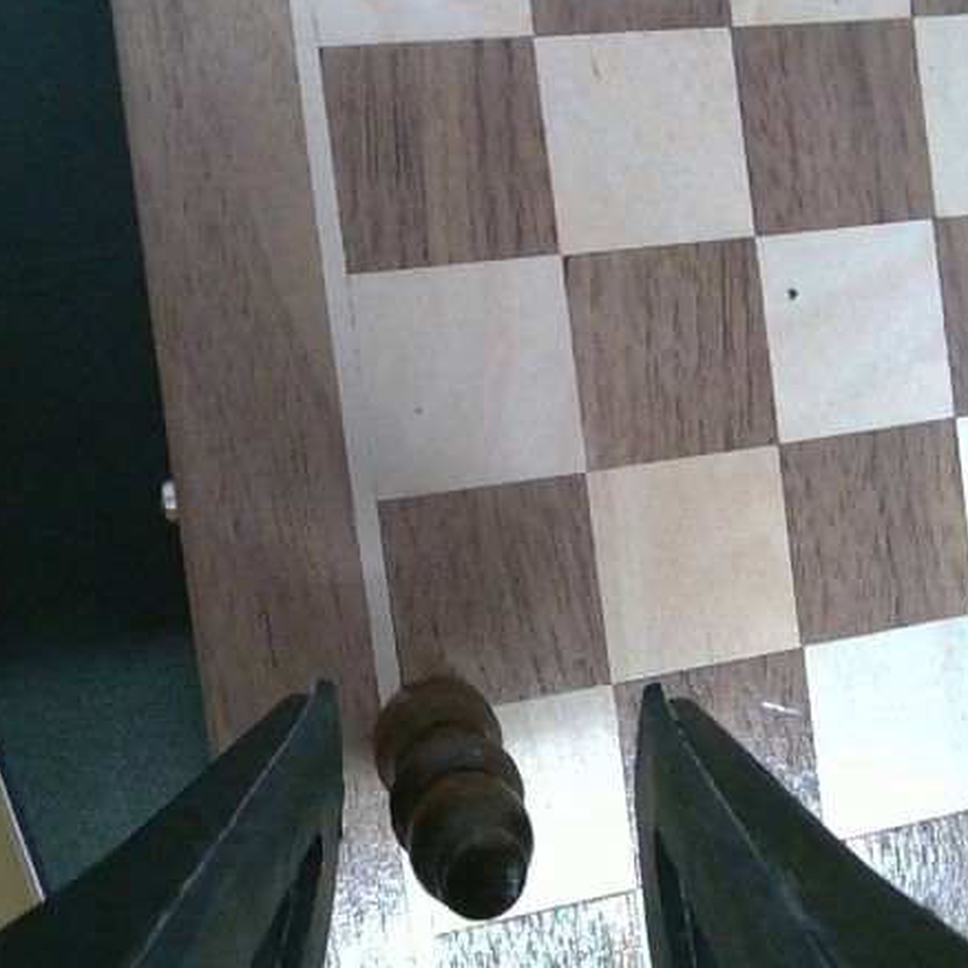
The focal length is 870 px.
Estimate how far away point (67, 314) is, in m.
0.132
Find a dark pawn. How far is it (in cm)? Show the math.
Location: (447, 770)
Endpoints: (392, 816), (520, 782)
Size in the image = √((520 - 392)² + (816 - 782)²) = 132 px
True size ≈ 1.5 cm
Distance = focal length × true size / size in the image = 870 × 1.5 / 132 = 9.9 cm
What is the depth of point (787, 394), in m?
0.128
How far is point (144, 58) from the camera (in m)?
0.111
